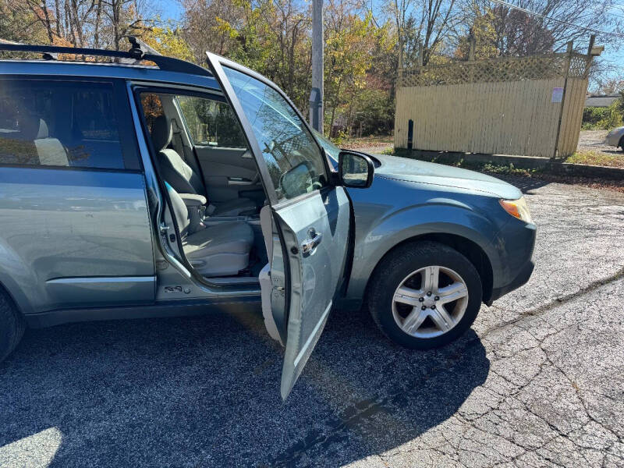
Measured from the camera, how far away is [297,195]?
2.18 metres

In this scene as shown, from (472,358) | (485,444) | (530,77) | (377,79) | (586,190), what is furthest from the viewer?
(377,79)

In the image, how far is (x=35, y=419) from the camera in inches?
92.0

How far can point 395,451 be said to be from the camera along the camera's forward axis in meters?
2.14

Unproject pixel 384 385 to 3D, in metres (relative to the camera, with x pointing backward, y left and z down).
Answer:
(-2.62, -0.45, 0.94)

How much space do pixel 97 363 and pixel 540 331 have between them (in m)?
3.21

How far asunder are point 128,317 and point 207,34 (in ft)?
42.7

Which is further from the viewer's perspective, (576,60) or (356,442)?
(576,60)

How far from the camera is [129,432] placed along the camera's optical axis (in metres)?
2.25

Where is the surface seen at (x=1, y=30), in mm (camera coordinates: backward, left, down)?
(-14250, 10430, -6835)

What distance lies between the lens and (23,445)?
7.06ft

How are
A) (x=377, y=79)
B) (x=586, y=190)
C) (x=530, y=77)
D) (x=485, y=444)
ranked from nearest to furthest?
(x=485, y=444), (x=586, y=190), (x=530, y=77), (x=377, y=79)

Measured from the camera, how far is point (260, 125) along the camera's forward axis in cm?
219

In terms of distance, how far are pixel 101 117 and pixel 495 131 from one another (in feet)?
36.0

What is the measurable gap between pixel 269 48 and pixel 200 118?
662 cm

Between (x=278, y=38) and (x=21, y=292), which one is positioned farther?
(x=278, y=38)

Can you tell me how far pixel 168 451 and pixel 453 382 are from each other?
5.57ft

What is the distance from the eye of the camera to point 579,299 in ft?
12.4

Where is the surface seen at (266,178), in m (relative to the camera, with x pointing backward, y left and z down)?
(-1.95, 0.21, -0.26)

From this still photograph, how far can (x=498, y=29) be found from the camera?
84.1 ft

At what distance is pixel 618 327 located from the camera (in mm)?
3293

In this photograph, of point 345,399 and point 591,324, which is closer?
point 345,399

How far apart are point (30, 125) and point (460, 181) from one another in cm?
271
